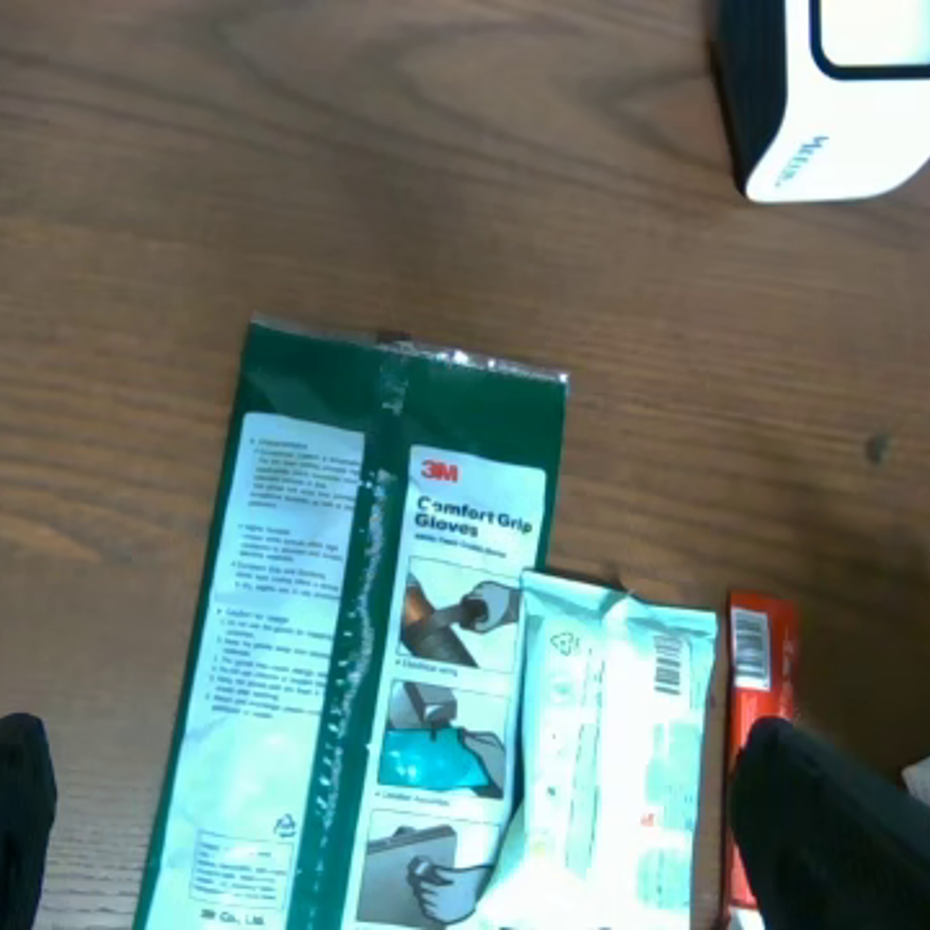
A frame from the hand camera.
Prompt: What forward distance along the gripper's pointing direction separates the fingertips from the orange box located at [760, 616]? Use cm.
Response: 22.2

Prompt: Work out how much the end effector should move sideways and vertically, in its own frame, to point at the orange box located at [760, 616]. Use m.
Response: right by 0.160 / down by 0.142

